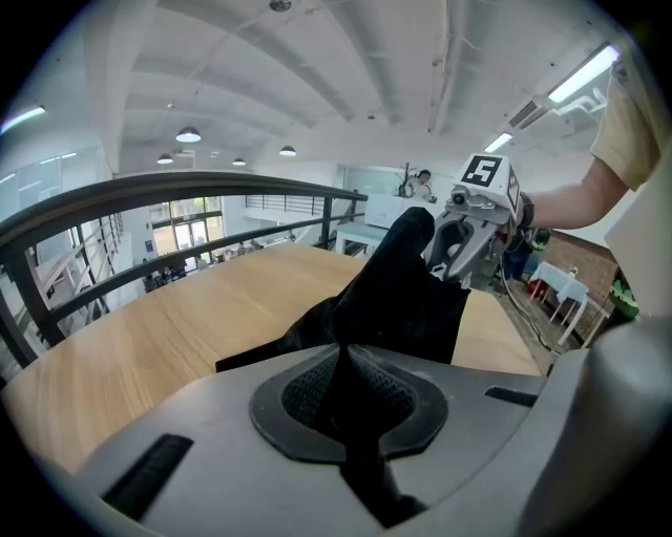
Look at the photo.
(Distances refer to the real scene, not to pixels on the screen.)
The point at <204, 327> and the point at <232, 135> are 696 centimetres apart.
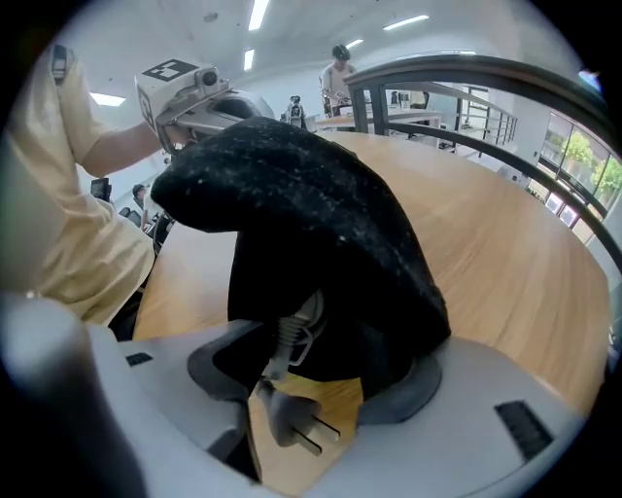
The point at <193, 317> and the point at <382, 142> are 58 centimetres apart.
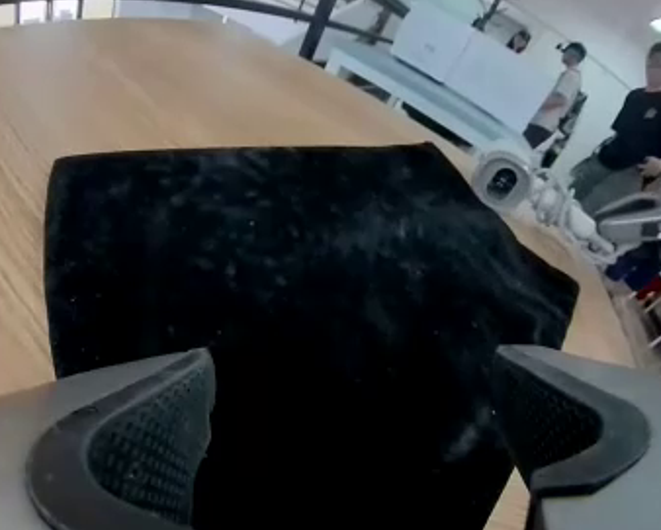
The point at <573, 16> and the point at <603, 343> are 577 centimetres apart.
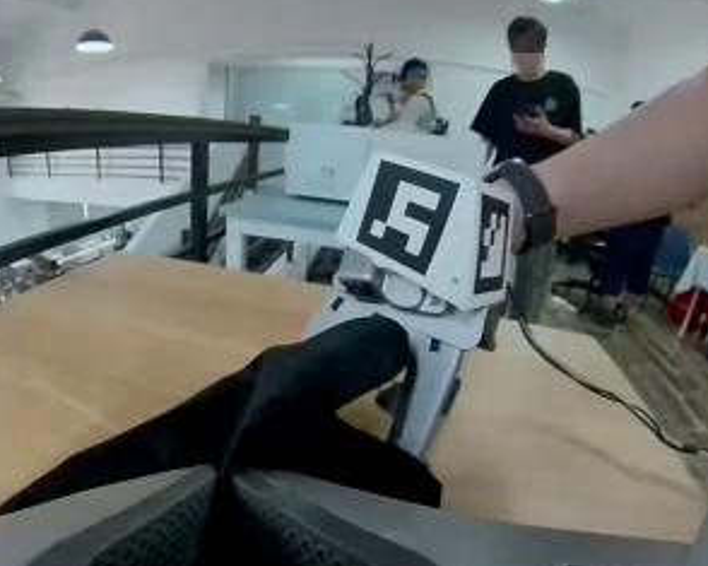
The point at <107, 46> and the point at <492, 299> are 578 centimetres apart.
